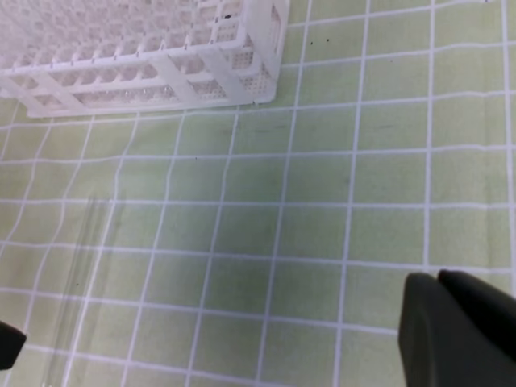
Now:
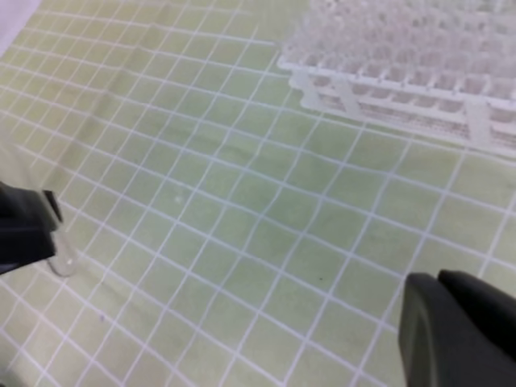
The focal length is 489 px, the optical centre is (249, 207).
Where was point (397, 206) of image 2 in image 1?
[136, 185]
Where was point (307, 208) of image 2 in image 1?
[52, 216]
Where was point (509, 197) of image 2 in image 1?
[227, 143]
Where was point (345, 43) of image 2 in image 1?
[36, 38]
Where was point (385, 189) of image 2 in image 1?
[122, 172]
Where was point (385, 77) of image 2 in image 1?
[77, 59]
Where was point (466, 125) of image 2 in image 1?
[168, 86]
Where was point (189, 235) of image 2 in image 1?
out of view
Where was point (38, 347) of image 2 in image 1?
out of view
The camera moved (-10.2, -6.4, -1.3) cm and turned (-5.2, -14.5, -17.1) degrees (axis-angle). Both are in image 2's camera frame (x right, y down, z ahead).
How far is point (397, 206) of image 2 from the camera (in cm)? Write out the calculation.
Match in image 1: (136, 185)
Lens distortion: small
Corrected for the turn = (136, 185) rotated by (5.2, 14.5, 17.1) degrees = (277, 128)
Shift in x = 277 − 397 = -120 px
Pixels from centre = 277 − 249 = 28 px
Depth = (focal length × move right − pixels from centre × move ahead) ÷ shift = (489 × (-10.2) − 28 × (-1.3)) ÷ (-120) = (-4987.8 − (-36.4)) ÷ (-120) = -4951.4 ÷ (-120) = 41.3 cm
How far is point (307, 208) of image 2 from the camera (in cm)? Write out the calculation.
Match in image 1: (52, 216)
Lens distortion: small
Corrected for the turn = (52, 216) rotated by (5.2, 14.5, 17.1) degrees = (195, 135)
Shift in x = 195 − 307 = -112 px
Pixels from centre = 195 − 249 = -54 px
Depth = (focal length × move right − pixels from centre × move ahead) ÷ shift = (489 × (-10.2) − (-54) × (-1.3)) ÷ (-112) = (-4987.8 − 70.2) ÷ (-112) = -5058 ÷ (-112) = 45.2 cm
